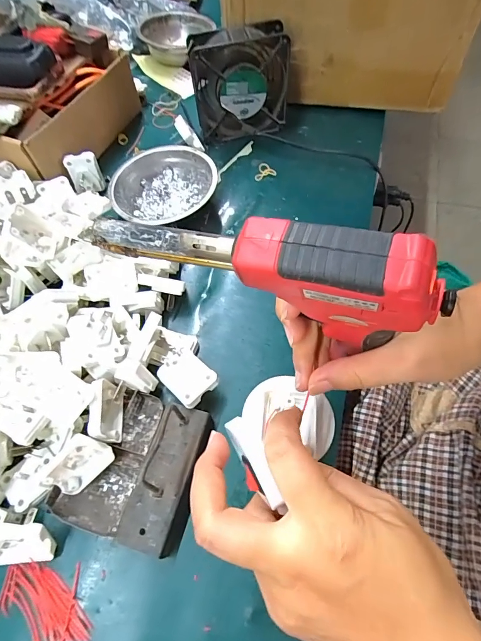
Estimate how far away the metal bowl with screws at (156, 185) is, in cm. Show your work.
Endpoints: (108, 185), (217, 185)
Physical span: about 13.3 cm
Span in pixels = 217 - 108 = 109 px
Focal length: about 360 px
Depth = focal length * physical span / span in pixels = 360 * 13.3 / 109 = 43.9 cm
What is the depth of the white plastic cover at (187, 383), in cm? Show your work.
Endpoints: (164, 361), (201, 399)
Physical span: about 4.7 cm
Span in pixels = sqrt((201 - 164)^2 + (399 - 361)^2) = 53 px
Depth = focal length * physical span / span in pixels = 360 * 4.7 / 53 = 31.9 cm
